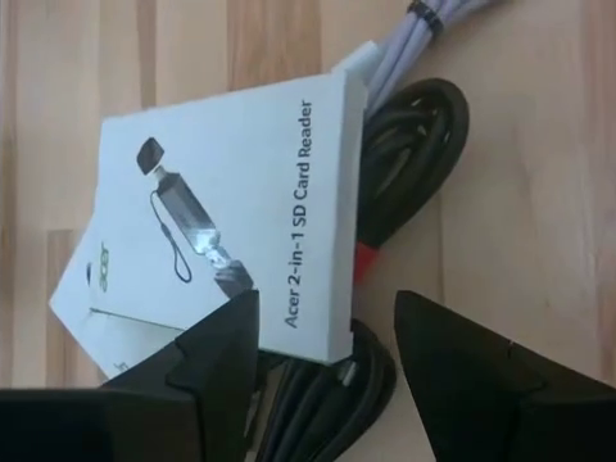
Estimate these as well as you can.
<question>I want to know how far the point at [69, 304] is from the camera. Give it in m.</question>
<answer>0.202 m</answer>
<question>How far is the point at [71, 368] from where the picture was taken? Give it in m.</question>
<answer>0.225 m</answer>
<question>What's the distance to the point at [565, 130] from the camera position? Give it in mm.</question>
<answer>134 mm</answer>
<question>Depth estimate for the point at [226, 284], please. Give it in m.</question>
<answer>0.139 m</answer>
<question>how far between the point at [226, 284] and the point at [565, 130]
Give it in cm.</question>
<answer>11.9 cm</answer>
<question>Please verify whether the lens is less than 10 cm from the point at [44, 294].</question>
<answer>no</answer>
